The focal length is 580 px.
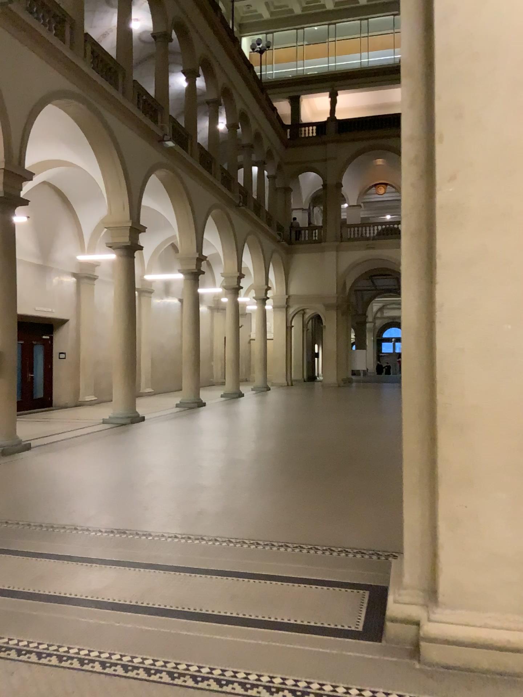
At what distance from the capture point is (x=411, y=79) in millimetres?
3287

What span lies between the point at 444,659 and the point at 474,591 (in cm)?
37

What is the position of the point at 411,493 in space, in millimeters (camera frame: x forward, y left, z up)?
(3221, -839, -845)

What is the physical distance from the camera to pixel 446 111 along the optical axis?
3.07 m

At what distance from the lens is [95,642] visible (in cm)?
318

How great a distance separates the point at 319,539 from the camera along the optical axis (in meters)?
4.80

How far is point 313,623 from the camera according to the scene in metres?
3.39

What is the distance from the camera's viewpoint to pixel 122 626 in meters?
3.37

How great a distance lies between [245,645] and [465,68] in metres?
3.31

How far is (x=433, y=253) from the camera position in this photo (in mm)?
3117

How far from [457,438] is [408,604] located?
3.15 feet

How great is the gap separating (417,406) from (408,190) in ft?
3.96

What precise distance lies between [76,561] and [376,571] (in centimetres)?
224

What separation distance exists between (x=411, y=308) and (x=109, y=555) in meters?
3.02

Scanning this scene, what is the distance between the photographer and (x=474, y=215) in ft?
9.88

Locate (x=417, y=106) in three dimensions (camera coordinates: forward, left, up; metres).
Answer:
(3.26, -0.88, 1.32)

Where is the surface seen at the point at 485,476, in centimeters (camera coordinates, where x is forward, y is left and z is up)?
(297, -115, -69)

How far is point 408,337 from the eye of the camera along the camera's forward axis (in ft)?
10.8
